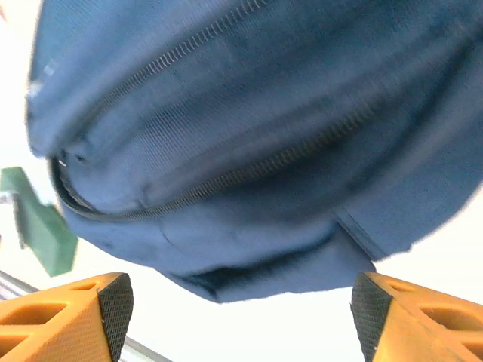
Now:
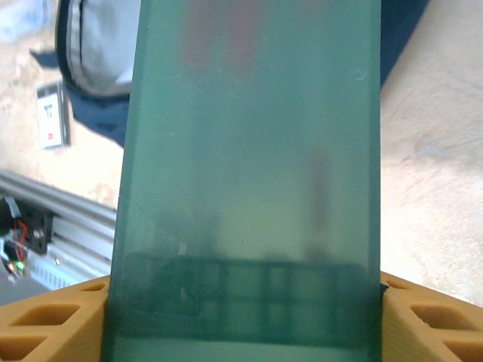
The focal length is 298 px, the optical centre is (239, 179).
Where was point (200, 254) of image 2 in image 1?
out of view
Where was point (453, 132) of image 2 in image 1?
out of view
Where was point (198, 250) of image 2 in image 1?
out of view
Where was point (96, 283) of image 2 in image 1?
on the gripper
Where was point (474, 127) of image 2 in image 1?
out of view
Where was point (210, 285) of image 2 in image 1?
out of view
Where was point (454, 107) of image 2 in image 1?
out of view
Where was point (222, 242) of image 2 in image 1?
out of view
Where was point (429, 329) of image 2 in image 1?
on the gripper
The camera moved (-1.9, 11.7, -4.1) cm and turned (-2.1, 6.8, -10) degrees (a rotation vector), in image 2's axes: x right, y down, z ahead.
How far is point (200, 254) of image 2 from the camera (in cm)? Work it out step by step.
In image 1: out of view, so can't triangulate
Depth ≈ 7.0 cm
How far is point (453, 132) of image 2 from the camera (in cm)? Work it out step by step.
In image 1: out of view, so can't triangulate
Depth ≈ 20.4 cm
